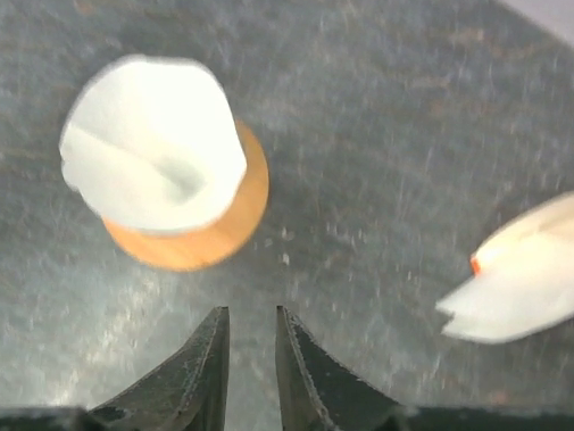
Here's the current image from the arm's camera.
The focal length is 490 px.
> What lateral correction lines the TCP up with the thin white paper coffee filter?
left 2.4 inches
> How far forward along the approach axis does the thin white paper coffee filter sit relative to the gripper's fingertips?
6.4 inches
